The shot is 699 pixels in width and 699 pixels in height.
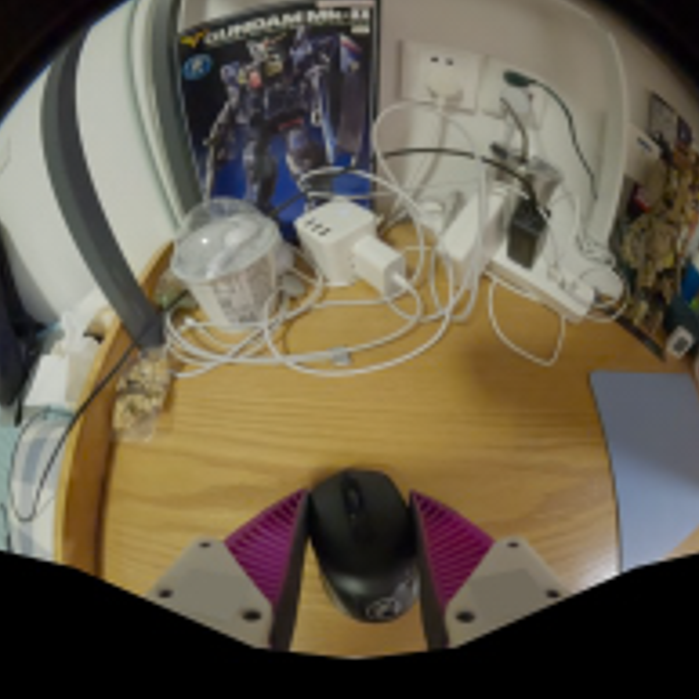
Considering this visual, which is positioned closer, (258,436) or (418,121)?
(258,436)

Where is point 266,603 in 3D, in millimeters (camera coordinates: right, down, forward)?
(-24, 70, 65)

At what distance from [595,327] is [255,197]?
406 millimetres

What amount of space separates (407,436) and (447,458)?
3.3 centimetres

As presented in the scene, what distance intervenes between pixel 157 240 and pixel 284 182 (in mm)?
246

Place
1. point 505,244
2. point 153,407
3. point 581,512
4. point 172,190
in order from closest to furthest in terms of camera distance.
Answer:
point 581,512
point 153,407
point 505,244
point 172,190

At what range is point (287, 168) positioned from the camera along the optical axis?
27.9cm

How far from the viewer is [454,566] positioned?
0.272ft

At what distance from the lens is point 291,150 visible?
26.3 centimetres

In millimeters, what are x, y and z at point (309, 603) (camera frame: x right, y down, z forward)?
(-27, 160, 152)

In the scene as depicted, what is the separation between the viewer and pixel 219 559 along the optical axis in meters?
0.083

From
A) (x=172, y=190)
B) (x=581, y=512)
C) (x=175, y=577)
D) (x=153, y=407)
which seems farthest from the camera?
(x=172, y=190)

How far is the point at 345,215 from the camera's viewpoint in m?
0.286

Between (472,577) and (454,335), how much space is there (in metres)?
0.224

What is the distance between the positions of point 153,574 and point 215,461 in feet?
0.365

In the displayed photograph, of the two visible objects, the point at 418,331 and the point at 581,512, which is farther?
the point at 418,331

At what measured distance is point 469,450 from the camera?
0.689 ft

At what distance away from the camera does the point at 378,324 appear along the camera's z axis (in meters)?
0.282

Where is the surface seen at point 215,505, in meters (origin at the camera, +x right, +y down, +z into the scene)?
(-0.097, 0.109, 0.192)

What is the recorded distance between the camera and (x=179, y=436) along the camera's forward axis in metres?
0.224

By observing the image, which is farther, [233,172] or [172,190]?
[172,190]

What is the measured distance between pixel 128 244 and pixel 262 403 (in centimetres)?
37.4

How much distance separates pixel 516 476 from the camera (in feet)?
0.641
